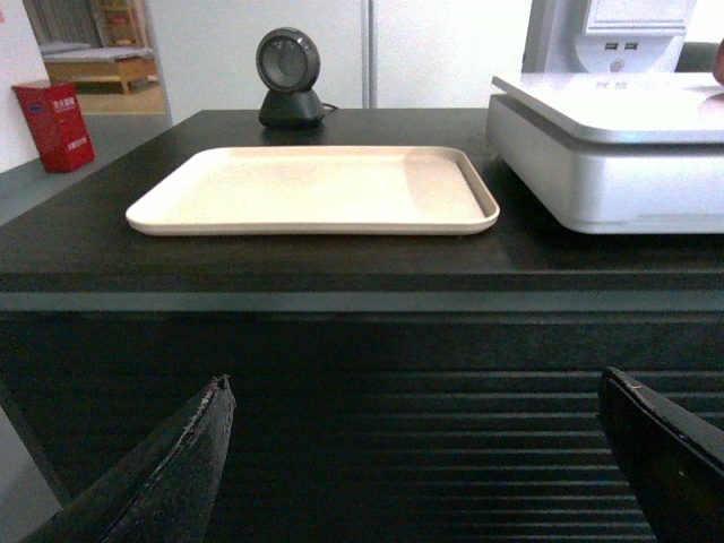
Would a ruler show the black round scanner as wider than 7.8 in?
No.
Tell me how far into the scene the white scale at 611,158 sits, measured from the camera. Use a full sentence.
The depth of the white scale at 611,158 is 11.7 in.
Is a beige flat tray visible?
Yes.
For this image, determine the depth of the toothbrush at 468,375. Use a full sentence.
This image doesn't seem to have a toothbrush in it.
